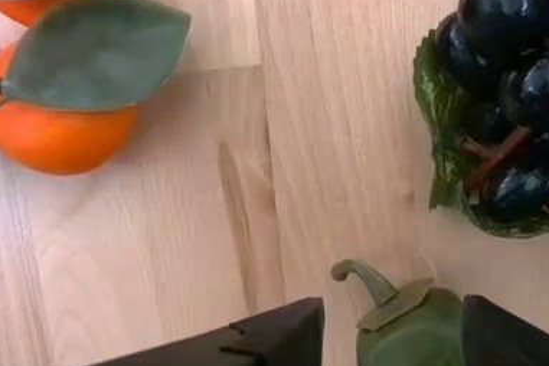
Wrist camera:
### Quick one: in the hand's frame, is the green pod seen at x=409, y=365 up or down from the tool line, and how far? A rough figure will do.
1 in down

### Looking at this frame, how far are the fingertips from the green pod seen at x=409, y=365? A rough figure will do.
approximately 1 in

